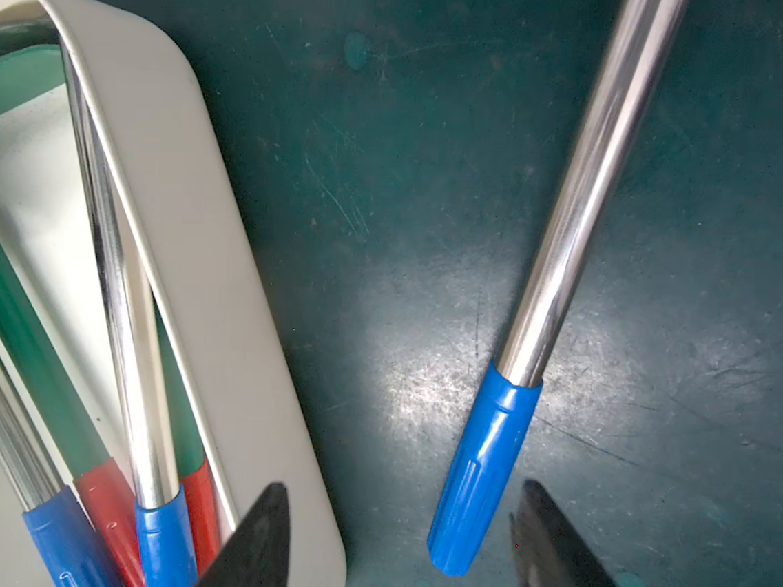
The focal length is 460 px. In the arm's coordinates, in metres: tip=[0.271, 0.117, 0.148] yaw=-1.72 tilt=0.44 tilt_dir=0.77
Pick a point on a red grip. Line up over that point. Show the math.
Red grip: pixel (102, 488)
Going straight down, the gripper lands at: (491, 305)
Gap right in the picture ≈ -0.244 m
Gap up in the picture ≈ -0.138 m
Picture right, in the arm's axes = (cos(yaw), sin(yaw)) = (cos(-1.72), sin(-1.72)) = (-0.149, -0.989)
Picture up, in the arm's axes = (-sin(yaw), cos(yaw)) = (0.989, -0.149)
Move = gap right × picture right + gap up × picture up = -0.244 × (-0.149, -0.989) + (-0.138) × (0.989, -0.149) = (-0.100, 0.262) m
Target = tip + move = (0.271, 0.117) + (-0.100, 0.262) = (0.171, 0.379) m
Distance to move = √((-0.100)² + 0.262²) = 0.280 m
Lined up before the move (within 0.02 m)? 0.280 ≥ 0.02, so no
